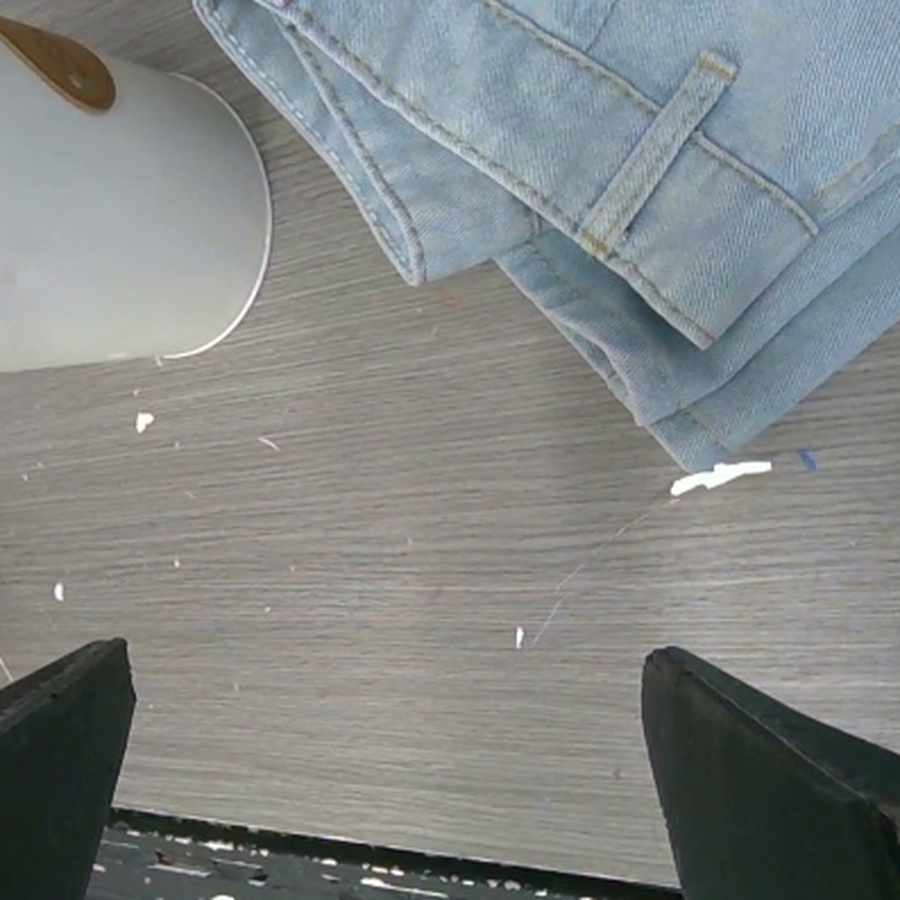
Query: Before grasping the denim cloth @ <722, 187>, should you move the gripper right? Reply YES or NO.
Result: YES
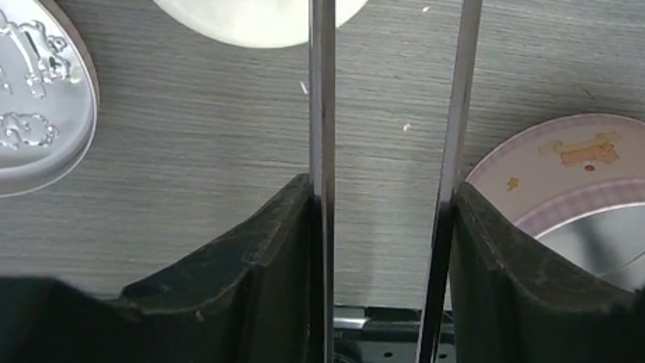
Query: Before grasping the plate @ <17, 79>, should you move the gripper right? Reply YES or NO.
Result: NO
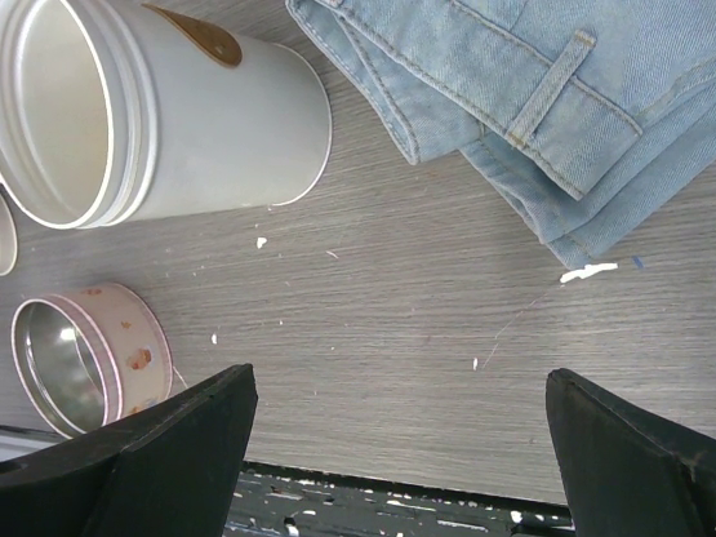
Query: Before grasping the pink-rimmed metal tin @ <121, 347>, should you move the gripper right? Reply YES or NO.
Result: NO
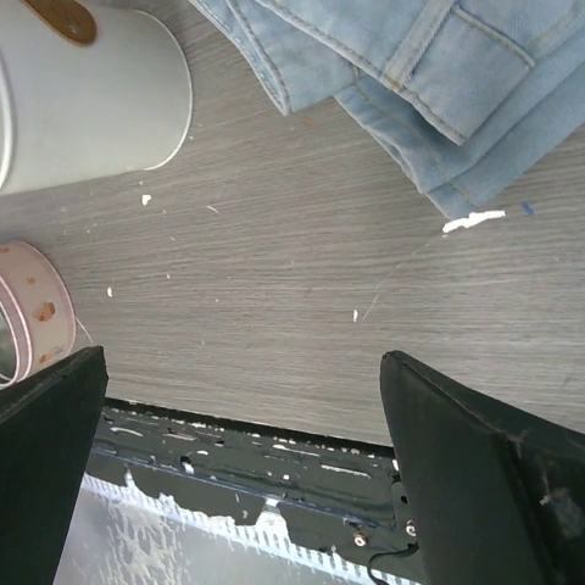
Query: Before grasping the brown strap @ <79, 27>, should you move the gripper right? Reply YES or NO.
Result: NO
